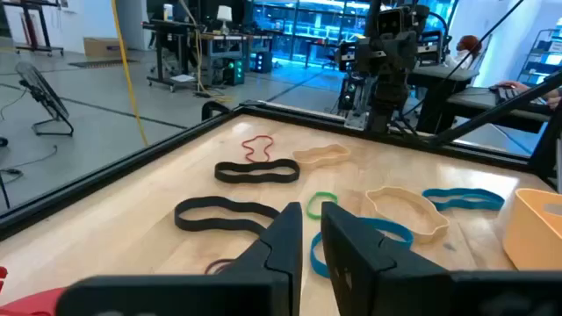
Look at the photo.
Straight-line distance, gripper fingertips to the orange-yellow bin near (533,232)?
0.345 metres
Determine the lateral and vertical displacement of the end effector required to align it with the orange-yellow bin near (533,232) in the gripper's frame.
0.270 metres to the right; 0.127 metres down
